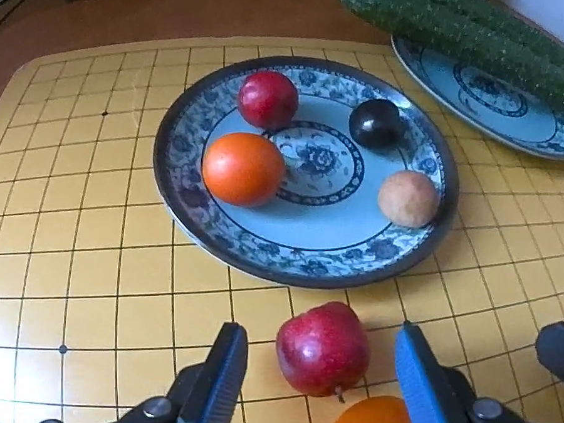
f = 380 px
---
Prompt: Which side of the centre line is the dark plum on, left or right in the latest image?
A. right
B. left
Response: A

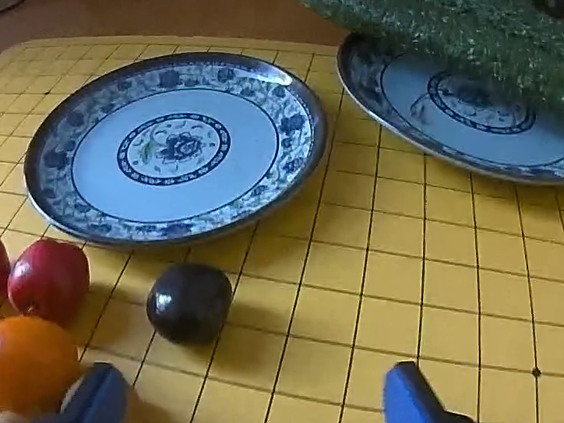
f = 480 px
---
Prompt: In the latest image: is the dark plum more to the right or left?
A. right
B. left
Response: B

